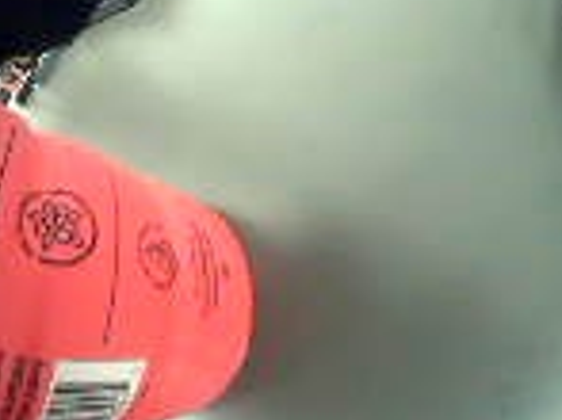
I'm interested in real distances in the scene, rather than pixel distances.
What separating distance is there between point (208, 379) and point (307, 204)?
0.057 metres

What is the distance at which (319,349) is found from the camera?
0.072 metres

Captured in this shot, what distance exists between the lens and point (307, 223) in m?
0.082

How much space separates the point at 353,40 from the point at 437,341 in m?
0.095

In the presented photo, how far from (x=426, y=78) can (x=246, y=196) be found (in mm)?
67

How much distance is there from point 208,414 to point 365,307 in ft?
0.199

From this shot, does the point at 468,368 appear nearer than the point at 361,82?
Yes

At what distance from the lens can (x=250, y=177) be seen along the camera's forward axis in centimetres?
9.5

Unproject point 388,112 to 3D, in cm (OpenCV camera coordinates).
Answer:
(3.1, -2.8, 7.9)

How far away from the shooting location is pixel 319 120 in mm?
89

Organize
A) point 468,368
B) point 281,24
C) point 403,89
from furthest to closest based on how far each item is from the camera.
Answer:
point 281,24
point 403,89
point 468,368

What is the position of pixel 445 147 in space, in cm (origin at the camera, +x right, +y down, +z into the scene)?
(4.3, -1.6, 7.0)

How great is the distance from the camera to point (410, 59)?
0.080 meters

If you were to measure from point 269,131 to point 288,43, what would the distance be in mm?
41

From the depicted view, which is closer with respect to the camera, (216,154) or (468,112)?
(468,112)

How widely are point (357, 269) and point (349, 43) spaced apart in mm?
75

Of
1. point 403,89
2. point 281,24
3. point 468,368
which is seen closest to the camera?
point 468,368

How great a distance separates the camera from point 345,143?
3.26 inches

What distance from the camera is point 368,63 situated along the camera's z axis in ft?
0.283

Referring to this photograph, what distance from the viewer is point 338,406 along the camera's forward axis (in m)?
0.066

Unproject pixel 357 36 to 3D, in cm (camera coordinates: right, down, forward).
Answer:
(2.9, -6.0, 9.1)

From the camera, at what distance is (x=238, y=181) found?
0.097 m
